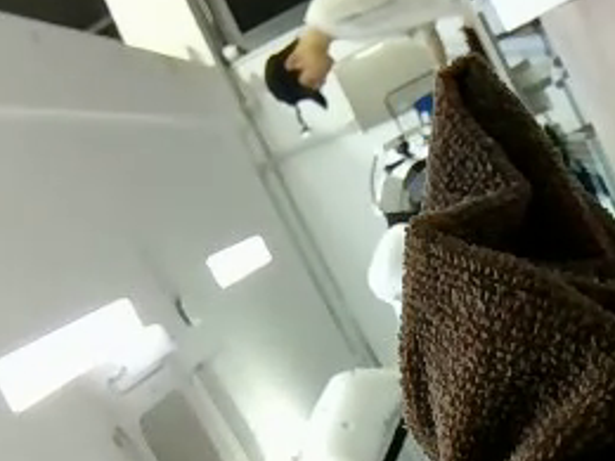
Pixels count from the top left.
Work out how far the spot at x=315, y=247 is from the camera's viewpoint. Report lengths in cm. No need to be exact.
602
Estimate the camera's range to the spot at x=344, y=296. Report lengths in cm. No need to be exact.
599
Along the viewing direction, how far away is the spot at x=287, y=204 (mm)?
6031
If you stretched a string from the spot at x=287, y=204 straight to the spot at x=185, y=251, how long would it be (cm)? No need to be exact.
165
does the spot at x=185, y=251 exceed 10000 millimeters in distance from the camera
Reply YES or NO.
NO
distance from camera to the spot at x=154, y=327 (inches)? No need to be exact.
149
